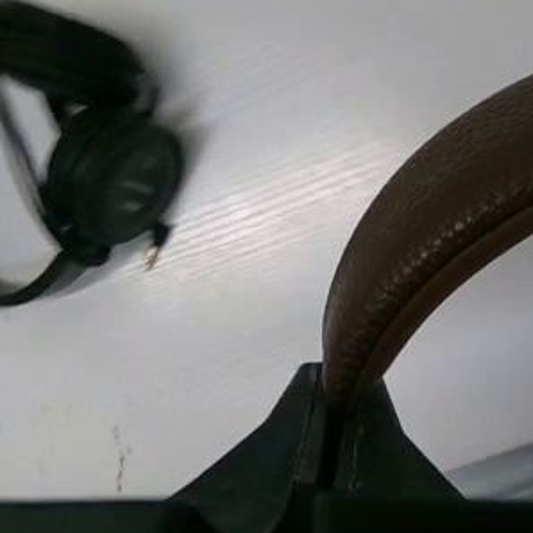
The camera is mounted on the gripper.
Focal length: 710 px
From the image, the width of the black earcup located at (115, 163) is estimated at 6.3 centimeters.
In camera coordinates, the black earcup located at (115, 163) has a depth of 32.5 centimeters.
